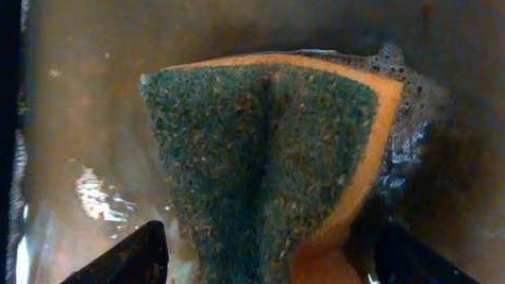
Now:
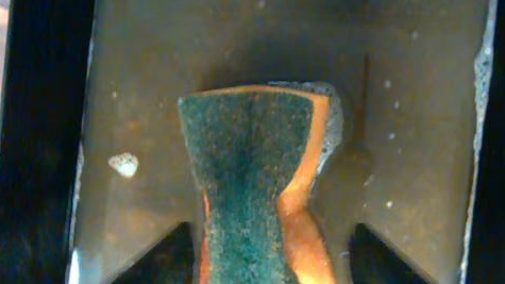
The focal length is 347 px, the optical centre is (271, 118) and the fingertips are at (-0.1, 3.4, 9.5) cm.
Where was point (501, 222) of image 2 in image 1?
out of view
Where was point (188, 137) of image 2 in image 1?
[160, 142]
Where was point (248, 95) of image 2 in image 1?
[263, 70]
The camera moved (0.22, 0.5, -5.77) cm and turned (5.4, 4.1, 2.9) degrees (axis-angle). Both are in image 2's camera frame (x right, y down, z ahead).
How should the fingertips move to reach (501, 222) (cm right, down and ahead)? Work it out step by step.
Match in image 1: out of view, so can't triangulate
Estimated depth ≈ 12.7 cm
Right of the camera = (x - centre x) * depth / focal length = (501 - 271) * 12.7 / 347 = 8.4 cm
Down from the camera = (y - centre y) * depth / focal length = (222 - 118) * 12.7 / 347 = 3.8 cm
Offset = (right, down, depth) - fingertips = (8.4, 3.8, 12.7) - (-0.1, 3.4, 9.5) = (8.5, 0.4, 3.2) cm
If I closed now, would that point be between the fingertips? no
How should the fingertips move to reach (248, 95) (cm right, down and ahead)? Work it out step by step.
Match in image 1: (263, 70)
Lens distortion: small
Without the rotation = (263, 70) rotated by (-5.4, -4.1, -2.9) degrees = (237, 104)
Disparity in x = 237 - 248 = -11 px
Pixels from centre = 237 - 271 = -34 px
Depth = (focal length * move right - pixels from centre * move ahead) / disparity = (347 * 0.22 - (-34) * (-5.77)) / (-11) = (76.34 - 196.18) / (-11) = -119.84 / (-11) = 10.9 cm
Right of the camera = (x - centre x) * depth / focal length = (248 - 271) * 10.9 / 347 = -0.7 cm
Down from the camera = (y - centre y) * depth / focal length = (95 - 118) * 10.9 / 347 = -0.7 cm
Offset = (right, down, depth) - fingertips = (-0.7, -0.7, 10.9) - (-0.1, 3.4, 9.5) = (-0.6, -4.1, 1.4) cm
If I closed now, would that point be between the fingertips? no
